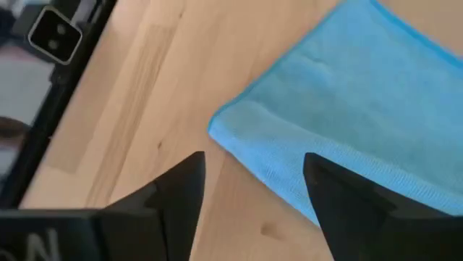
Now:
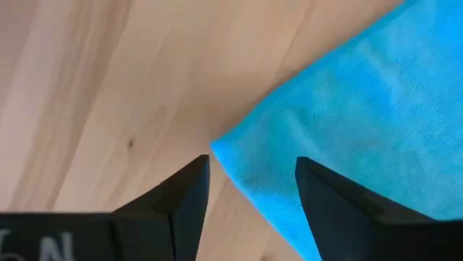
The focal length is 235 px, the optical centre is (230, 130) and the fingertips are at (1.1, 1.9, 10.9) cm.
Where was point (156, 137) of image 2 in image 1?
[174, 138]
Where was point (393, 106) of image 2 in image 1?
[330, 85]
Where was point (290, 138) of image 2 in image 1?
[259, 115]
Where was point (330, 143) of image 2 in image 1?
[290, 115]
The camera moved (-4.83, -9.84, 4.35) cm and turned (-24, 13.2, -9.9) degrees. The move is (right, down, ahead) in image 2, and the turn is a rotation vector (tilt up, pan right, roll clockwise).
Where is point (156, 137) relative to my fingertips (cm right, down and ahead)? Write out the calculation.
In image 1: (174, 138)
Lens distortion: small
With the camera's turn undone = (174, 138) rotated by (24, -13.2, 9.9) degrees = (112, 13)
Parallax in y = 13 − 137 = -124 px
Pixels from centre = 13 − 130 = -117 px
Depth = (focal length × move down − pixels from centre × move ahead) / parallax = (235 × (-9.84) − (-117) × 4.35) / (-124) = (-2312.4 − (-508.95)) / (-124) = -1803.45 / (-124) = 14.5 cm
Right of the camera = (x − centre x) × depth / focal length = (156 − 230) × 14.5 / 235 = -4.6 cm
Down from the camera = (y − centre y) × depth / focal length = (137 − 130) × 14.5 / 235 = 0.4 cm
Offset = (right, down, depth) − fingertips = (-4.6, 0.4, 14.5) − (1.1, 1.9, 10.9) = (-5.7, -1.5, 3.6) cm
Between the fingers? no
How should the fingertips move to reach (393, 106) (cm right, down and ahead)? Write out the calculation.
In image 1: (330, 85)
Lens distortion: small
With the camera's turn undone = (330, 85) rotated by (24, -13.2, 9.9) degrees = (297, -8)
Parallax in y = -8 − 106 = -114 px
Pixels from centre = -8 − 130 = -138 px
Depth = (focal length × move down − pixels from centre × move ahead) / parallax = (235 × (-9.84) − (-138) × 4.35) / (-114) = (-2312.4 − (-600.3)) / (-114) = -1712.1 / (-114) = 15.0 cm
Right of the camera = (x − centre x) × depth / focal length = (393 − 230) × 15.0 / 235 = 10.4 cm
Down from the camera = (y − centre y) × depth / focal length = (106 − 130) × 15.0 / 235 = -1.5 cm
Offset = (right, down, depth) − fingertips = (10.4, -1.5, 15.0) − (1.1, 1.9, 10.9) = (9.3, -3.4, 4.1) cm
Between the fingers? no
